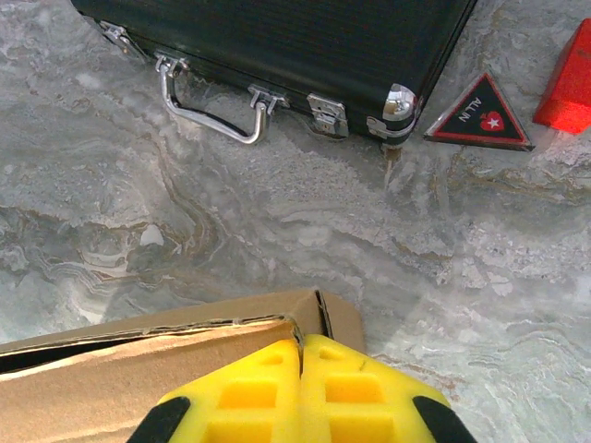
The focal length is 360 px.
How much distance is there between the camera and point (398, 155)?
0.260m

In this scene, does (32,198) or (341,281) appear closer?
(341,281)

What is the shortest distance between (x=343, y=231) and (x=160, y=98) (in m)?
0.205

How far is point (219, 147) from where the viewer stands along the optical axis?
0.296 meters

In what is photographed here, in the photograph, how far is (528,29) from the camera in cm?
26.0

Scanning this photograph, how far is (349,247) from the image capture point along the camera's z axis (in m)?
0.253

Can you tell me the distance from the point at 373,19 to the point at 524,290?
7.53 inches

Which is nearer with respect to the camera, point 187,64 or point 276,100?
point 276,100

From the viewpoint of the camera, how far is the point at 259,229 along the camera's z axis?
27.2 centimetres

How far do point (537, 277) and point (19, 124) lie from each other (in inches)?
18.25

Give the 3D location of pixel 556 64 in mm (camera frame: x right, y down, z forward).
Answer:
(177, -108, 244)

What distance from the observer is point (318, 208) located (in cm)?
26.5

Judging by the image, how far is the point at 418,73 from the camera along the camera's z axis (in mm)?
206

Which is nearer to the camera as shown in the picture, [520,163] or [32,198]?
[520,163]

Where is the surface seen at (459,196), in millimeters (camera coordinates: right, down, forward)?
(111, -18, 244)

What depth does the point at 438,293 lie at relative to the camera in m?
0.234

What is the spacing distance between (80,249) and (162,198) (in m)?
0.085
